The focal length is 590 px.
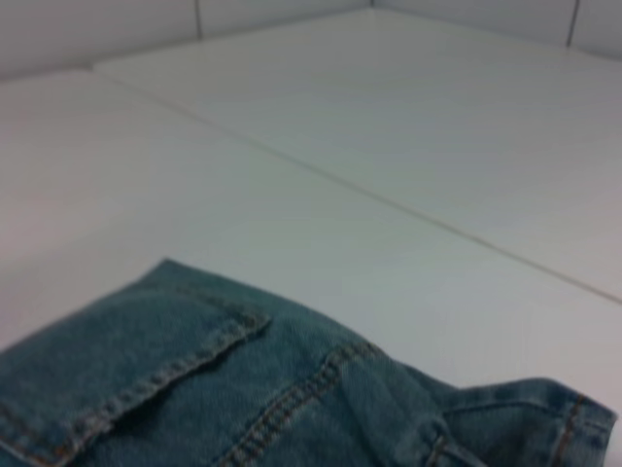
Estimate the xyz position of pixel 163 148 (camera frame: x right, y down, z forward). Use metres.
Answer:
(-0.148, -0.083, 0.569)

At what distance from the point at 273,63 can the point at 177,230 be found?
454 mm

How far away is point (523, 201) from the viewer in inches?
19.42

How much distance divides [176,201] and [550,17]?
0.735 meters

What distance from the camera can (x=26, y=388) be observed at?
0.788 feet

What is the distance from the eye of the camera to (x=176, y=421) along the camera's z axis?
0.765ft

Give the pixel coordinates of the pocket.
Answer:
[127,361]

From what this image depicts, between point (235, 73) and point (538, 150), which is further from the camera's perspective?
point (235, 73)

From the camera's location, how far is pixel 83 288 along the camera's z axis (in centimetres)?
37.8

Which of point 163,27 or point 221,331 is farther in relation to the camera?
point 163,27

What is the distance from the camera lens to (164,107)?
0.664 meters

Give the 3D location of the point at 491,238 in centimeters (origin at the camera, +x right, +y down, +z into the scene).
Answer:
(13.0, 0.3, 44.1)

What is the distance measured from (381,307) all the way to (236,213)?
155 millimetres

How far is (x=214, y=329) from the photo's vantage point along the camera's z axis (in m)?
0.275

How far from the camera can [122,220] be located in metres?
0.451

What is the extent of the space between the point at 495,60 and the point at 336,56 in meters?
0.232

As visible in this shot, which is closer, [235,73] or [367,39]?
[235,73]

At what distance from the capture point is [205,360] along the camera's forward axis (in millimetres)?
258
